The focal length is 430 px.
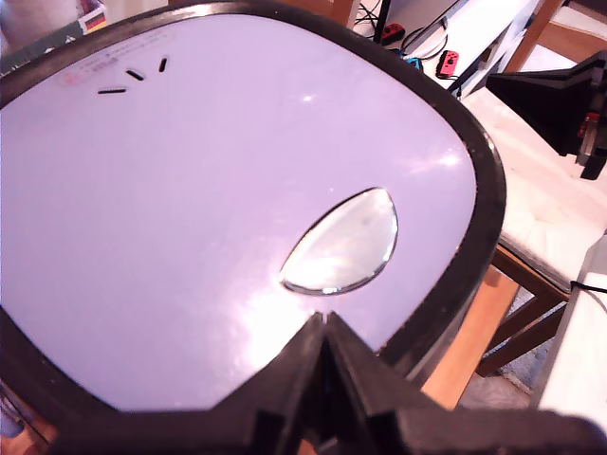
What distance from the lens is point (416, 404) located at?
8.0 centimetres

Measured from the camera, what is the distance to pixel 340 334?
113mm

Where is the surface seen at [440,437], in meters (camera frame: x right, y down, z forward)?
(0.016, 0.026, 0.053)

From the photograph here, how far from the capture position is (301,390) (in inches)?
3.45

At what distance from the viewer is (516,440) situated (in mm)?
52

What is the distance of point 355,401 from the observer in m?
0.084

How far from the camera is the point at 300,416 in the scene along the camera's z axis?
0.087 m

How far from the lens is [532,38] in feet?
2.988

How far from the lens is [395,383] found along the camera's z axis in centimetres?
8.8

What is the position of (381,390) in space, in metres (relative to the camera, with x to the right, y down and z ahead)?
(0.015, 0.032, 0.085)

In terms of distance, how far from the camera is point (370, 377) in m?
0.090

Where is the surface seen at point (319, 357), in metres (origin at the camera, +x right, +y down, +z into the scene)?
(0.003, 0.034, 0.110)
